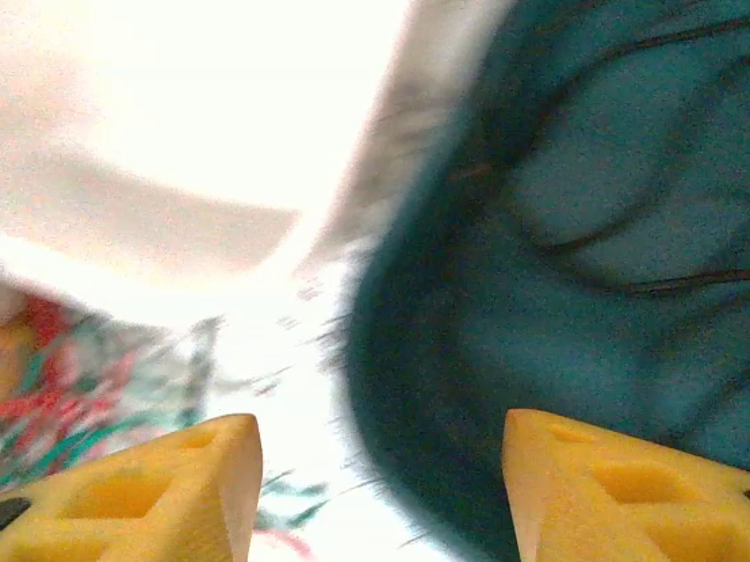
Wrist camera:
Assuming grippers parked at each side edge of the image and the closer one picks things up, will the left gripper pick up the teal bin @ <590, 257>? no
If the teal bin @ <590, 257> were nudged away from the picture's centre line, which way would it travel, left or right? right
